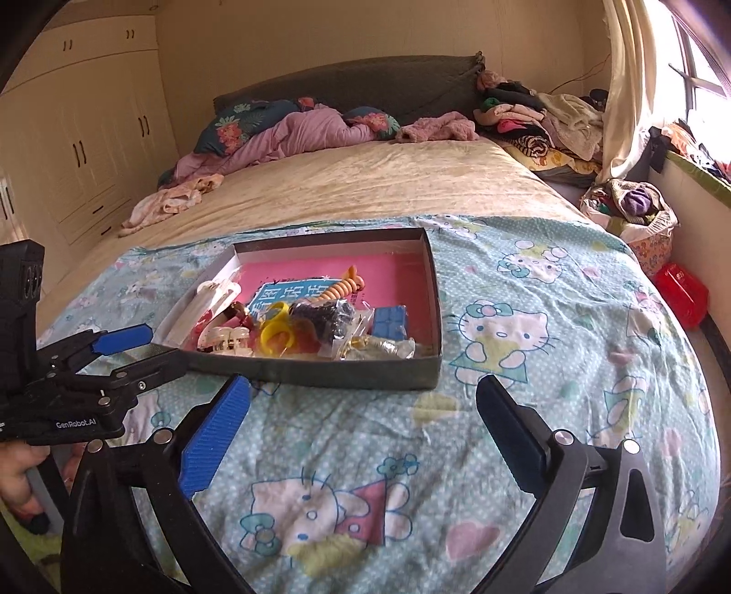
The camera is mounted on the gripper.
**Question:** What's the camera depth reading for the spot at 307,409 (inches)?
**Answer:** Along the camera's viewing axis, the spot at 307,409 is 8.6 inches out.

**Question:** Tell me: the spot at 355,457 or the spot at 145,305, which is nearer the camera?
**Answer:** Measured from the camera, the closer of the spot at 355,457 and the spot at 145,305 is the spot at 355,457.

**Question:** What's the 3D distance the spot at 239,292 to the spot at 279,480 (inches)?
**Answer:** The 3D distance between the spot at 239,292 and the spot at 279,480 comes to 9.6 inches.

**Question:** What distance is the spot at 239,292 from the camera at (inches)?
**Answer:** In this image, the depth of the spot at 239,292 is roughly 13.5 inches.

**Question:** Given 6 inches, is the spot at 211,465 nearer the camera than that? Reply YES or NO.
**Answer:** YES

